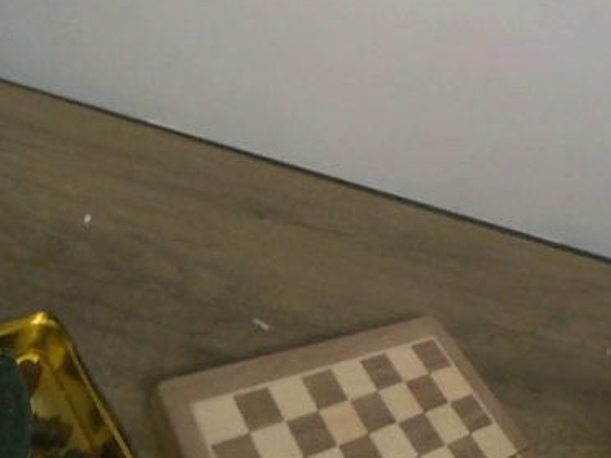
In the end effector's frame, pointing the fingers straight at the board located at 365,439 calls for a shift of 0.032 m to the right and 0.327 m down.
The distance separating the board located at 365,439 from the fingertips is 0.431 m.
